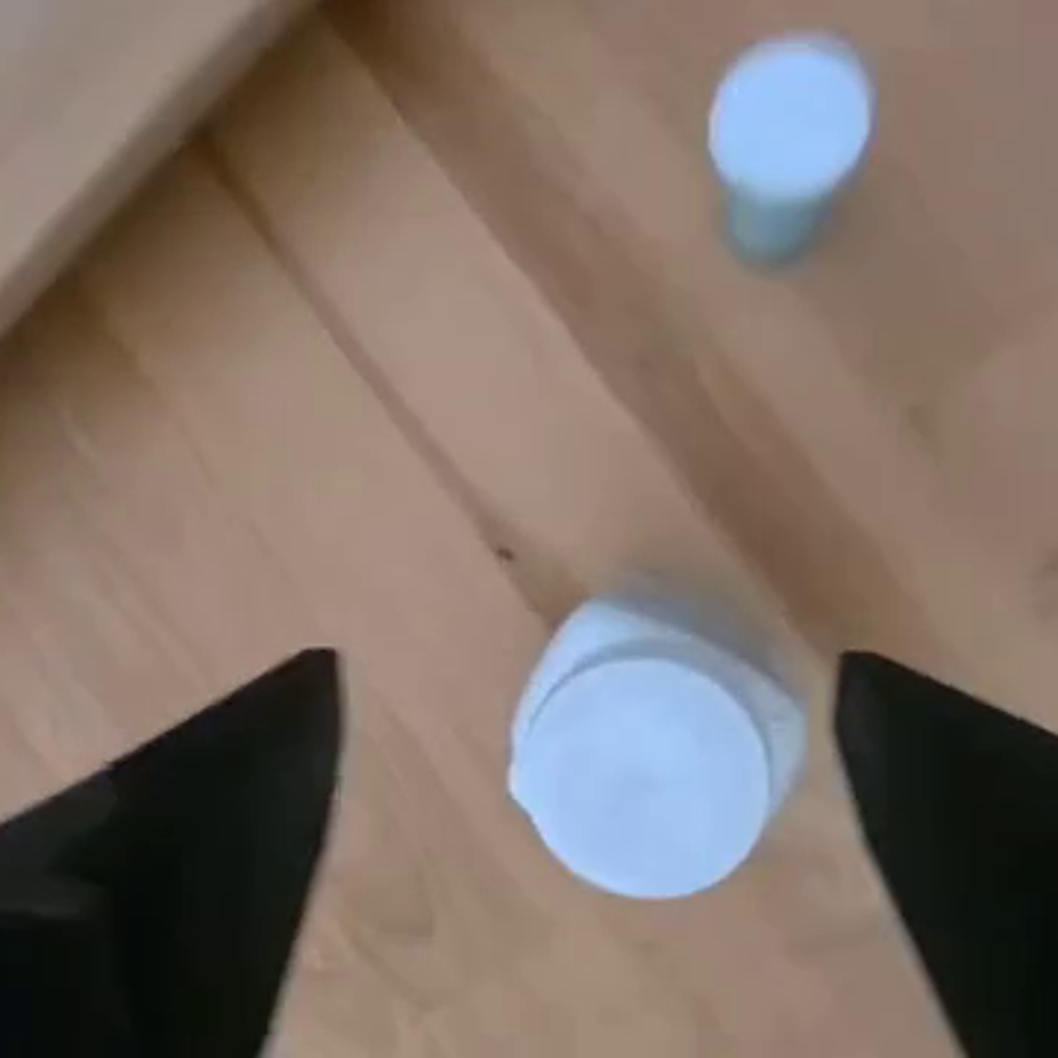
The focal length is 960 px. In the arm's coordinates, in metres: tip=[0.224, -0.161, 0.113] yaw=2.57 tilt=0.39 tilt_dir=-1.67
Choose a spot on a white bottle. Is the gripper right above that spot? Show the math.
White bottle: pixel (648, 771)
Spot straight below the gripper: (625, 653)
Error right in the picture ≈ 0.005 m
Error up in the picture ≈ -0.018 m
Picture right, in the arm's axes = (cos(yaw), sin(yaw)) = (cos(2.57), sin(2.57)) = (-0.841, 0.541)
Picture up, in the arm's axes = (-sin(yaw), cos(yaw)) = (-0.541, -0.841)
Move = error right × picture right + error up × picture up = 0.005 × (-0.841, 0.541) + (-0.018) × (-0.541, -0.841) = (0.006, 0.018) m
Target = tip + move = (0.224, -0.161) + (0.006, 0.018) = (0.230, -0.143) m
Distance to move = √(0.006² + 0.018²) = 0.019 m
Lined up (within 0.02 m)? 0.019 < 0.02, so yes
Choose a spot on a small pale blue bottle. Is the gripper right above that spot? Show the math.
Small pale blue bottle: pixel (789, 133)
Spot straight below the gripper: (625, 653)
Error right in the picture ≈ 0.027 m
Error up in the picture ≈ 0.087 m
Picture right, in the arm's axes = (cos(yaw), sin(yaw)) = (cos(2.57), sin(2.57)) = (-0.841, 0.541)
Picture up, in the arm's axes = (-sin(yaw), cos(yaw)) = (-0.541, -0.841)
Move = error right × picture right + error up × picture up = 0.027 × (-0.841, 0.541) + 0.087 × (-0.541, -0.841) = (-0.070, -0.059) m
Target = tip + move = (0.224, -0.161) + (-0.070, -0.059) = (0.154, -0.220) m
Distance to move = √((-0.070)² + (-0.059)²) = 0.092 m
Lined up (within 0.02 m)? 0.092 ≥ 0.02, so no
